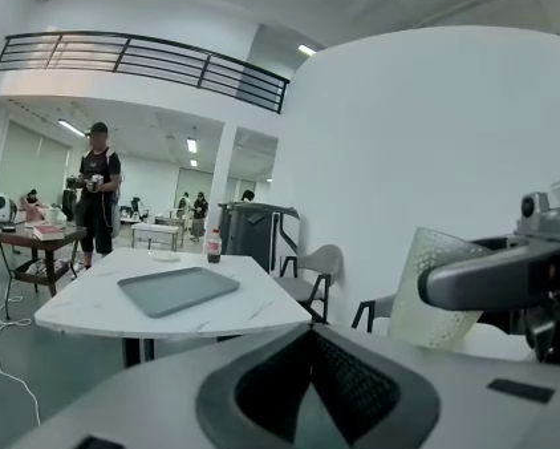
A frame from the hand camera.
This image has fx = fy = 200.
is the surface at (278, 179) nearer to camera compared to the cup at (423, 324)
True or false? false
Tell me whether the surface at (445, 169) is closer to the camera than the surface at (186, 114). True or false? true
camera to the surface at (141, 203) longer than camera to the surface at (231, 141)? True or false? true
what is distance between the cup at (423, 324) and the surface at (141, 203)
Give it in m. about 7.18 m
